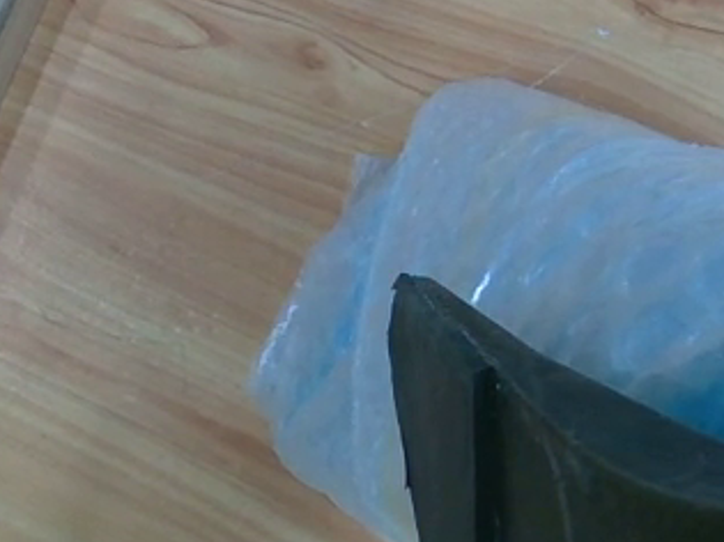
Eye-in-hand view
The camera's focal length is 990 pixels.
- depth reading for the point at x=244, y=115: 286 millimetres
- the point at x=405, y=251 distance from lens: 256 millimetres
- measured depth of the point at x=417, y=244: 255 millimetres
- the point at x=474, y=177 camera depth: 256 millimetres
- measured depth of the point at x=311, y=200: 287 millimetres
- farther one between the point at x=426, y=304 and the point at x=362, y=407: The point at x=362, y=407
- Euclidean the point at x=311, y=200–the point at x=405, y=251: 43 millimetres
